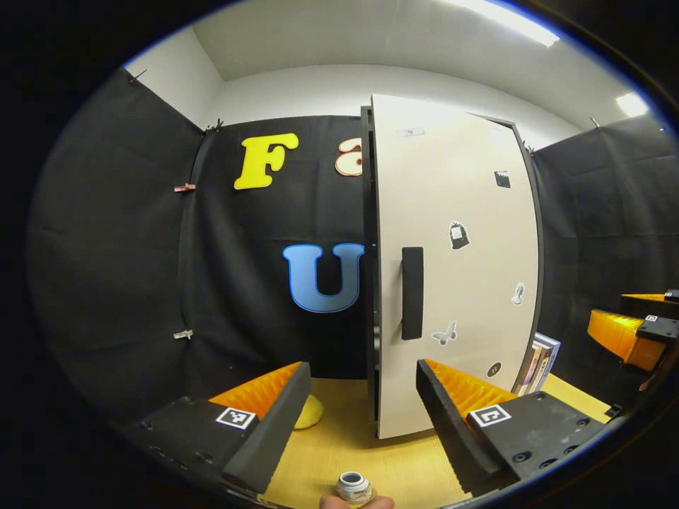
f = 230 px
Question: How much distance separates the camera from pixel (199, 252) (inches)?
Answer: About 33.3 in.

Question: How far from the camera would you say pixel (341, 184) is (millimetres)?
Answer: About 883 mm from the camera.

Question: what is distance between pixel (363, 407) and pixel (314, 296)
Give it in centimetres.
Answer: Just about 50.5 cm.

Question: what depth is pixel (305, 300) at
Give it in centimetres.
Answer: Around 85.2 cm.

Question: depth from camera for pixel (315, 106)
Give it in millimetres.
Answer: About 914 mm from the camera.

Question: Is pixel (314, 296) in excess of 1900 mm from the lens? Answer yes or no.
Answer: no

